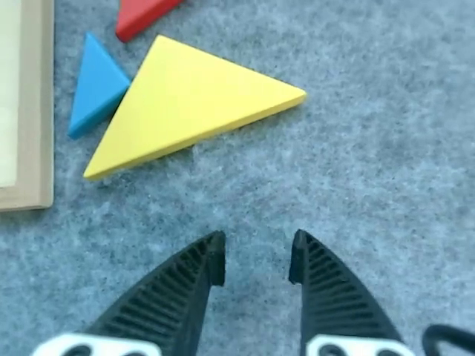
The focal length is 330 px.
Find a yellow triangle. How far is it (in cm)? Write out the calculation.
Position in the image: (186, 97)
Edges: (157, 35), (197, 142)
Apparent span = √((197 − 157)² + (142 − 35)²) = 114 px
Actual span ≈ 4.9 cm
Distance = focal length × actual span ÷ apparent span = 330 × 4.9 ÷ 114 = 14.2 cm
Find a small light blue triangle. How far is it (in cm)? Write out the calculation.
Position in the image: (97, 82)
Edges: (77, 84), (124, 93)
Apparent span = √((124 − 77)² + (93 − 84)²) = 48 px
Actual span ≈ 2.0 cm
Distance = focal length × actual span ÷ apparent span = 330 × 2.0 ÷ 48 = 13.8 cm
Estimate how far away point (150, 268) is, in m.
0.135
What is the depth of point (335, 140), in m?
0.136
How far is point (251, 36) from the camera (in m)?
0.146
